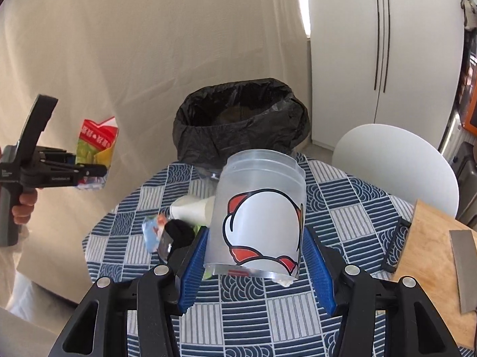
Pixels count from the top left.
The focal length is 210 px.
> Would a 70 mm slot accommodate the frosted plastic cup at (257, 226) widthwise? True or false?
true
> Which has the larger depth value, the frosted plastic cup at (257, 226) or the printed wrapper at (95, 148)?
The printed wrapper sits farther back.
